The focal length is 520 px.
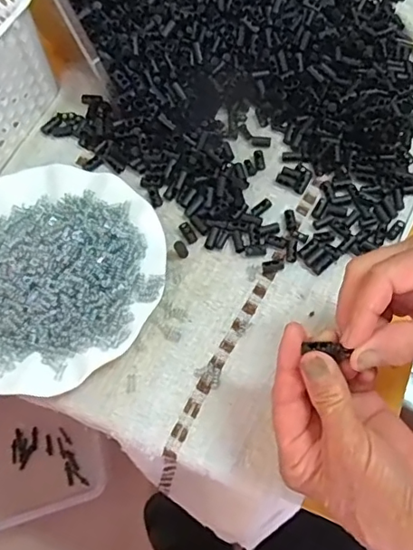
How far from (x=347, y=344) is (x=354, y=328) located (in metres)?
0.010

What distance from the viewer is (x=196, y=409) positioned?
402 mm

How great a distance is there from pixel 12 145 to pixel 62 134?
0.143 feet

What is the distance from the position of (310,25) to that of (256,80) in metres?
0.072

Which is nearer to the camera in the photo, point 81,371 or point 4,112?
point 81,371

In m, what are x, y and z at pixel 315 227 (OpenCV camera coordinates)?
(0.097, -0.043, 0.440)

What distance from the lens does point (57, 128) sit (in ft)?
1.650

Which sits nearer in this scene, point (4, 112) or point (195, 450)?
point (195, 450)

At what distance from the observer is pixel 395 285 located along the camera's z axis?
11.26 inches

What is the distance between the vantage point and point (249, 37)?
464 millimetres

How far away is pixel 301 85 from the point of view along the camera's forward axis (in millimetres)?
469

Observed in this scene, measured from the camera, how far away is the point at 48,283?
1.336 feet

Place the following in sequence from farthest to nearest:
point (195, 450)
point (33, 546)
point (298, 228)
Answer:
point (33, 546)
point (298, 228)
point (195, 450)

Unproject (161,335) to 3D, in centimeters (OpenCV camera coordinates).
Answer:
(-3.1, 4.4, 42.6)

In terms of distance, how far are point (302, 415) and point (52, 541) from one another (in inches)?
25.62

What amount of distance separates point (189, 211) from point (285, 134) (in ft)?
0.391

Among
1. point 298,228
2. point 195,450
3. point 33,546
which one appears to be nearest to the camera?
point 195,450

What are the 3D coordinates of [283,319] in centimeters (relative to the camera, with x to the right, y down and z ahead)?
(6.5, 3.4, 41.8)

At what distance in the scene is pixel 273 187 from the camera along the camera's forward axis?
1.519ft

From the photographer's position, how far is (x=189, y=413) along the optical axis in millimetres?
401

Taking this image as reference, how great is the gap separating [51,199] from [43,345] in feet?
0.420

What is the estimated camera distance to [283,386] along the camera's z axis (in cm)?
31.3

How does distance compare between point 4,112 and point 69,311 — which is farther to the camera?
point 4,112
